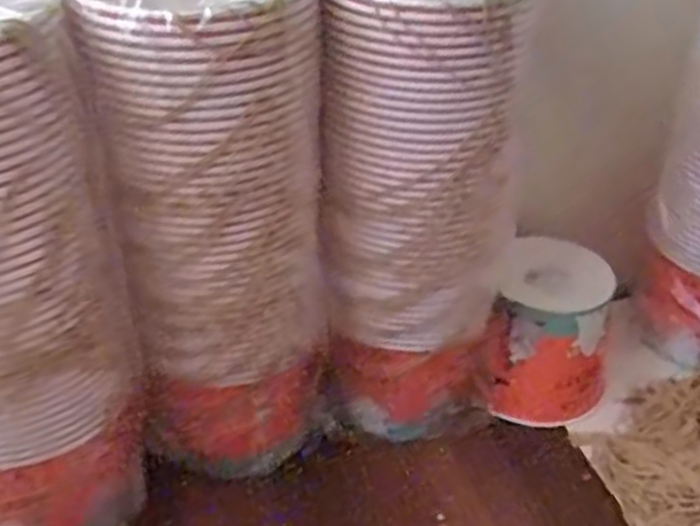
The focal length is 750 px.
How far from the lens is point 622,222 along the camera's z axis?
2.697 feet

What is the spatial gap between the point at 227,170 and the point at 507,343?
358mm

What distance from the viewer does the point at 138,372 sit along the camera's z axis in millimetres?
584

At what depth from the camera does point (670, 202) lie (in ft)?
2.466

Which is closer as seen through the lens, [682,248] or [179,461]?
[179,461]

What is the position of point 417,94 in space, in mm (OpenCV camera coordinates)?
(47, -117, 514)

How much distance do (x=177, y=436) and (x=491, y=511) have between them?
29.0 centimetres

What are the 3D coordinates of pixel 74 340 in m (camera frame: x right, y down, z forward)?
(-0.191, 0.053, 0.528)

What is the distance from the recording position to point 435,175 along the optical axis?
0.546 metres

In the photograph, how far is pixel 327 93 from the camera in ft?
1.766

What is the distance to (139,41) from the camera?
44.6 cm

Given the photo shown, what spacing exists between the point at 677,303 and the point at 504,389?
0.209m

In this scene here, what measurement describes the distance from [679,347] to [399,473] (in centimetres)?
35.3

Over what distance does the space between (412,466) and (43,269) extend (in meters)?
0.393

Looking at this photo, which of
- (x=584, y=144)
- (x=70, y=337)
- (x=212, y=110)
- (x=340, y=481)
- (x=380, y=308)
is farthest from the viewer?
(x=584, y=144)

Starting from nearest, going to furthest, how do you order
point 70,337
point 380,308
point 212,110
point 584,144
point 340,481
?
point 212,110, point 70,337, point 380,308, point 340,481, point 584,144

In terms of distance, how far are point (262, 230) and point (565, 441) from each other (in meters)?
0.397

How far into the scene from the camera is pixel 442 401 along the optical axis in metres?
0.723

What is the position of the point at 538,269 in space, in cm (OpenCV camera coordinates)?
(19.0, 0.6, 74.5)

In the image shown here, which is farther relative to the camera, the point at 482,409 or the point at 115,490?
the point at 482,409

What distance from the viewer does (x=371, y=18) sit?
19.19 inches

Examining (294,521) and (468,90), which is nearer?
(468,90)

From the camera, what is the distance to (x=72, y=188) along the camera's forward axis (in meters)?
0.482
